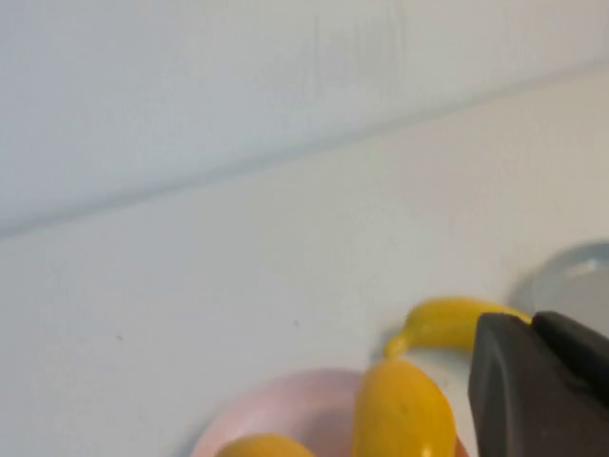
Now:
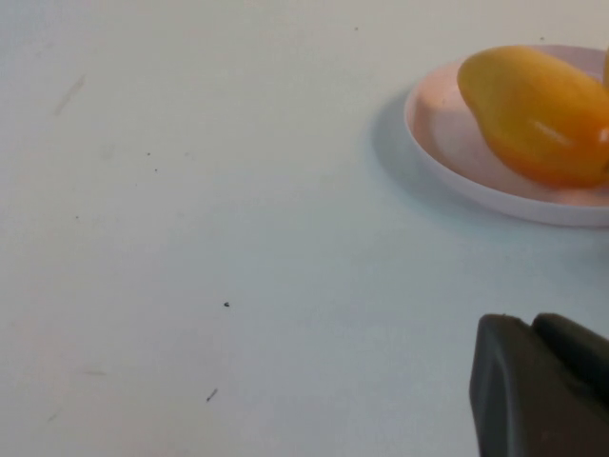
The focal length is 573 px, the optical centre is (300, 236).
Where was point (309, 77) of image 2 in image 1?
[89, 423]
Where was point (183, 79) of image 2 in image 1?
out of view
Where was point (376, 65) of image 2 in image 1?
[158, 391]
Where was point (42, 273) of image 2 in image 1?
out of view
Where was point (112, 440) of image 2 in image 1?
out of view
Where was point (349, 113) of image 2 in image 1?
out of view
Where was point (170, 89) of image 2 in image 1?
out of view
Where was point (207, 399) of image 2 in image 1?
out of view
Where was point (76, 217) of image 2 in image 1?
out of view
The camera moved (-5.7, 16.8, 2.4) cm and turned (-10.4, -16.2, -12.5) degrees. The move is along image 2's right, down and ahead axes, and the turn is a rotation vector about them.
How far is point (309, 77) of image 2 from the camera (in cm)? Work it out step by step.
In image 1: (89, 423)
Lens distortion: small
With the camera's turn undone = (89, 423) rotated by (10.4, 16.2, 12.5) degrees = (242, 277)
Parallax in y = 277 - 77 = 200 px
Pixels from centre = 277 - 236 = 41 px
Depth = (focal length * move down - pixels from centre * move ahead) / parallax = (573 * 16.8 - 41 * 2.4) / 200 = (9626.4 - 98.4) / 200 = 9528 / 200 = 47.6 cm
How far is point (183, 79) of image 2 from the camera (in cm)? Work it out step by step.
In image 1: out of view, so can't triangulate
Estimated depth ~ 50.5 cm
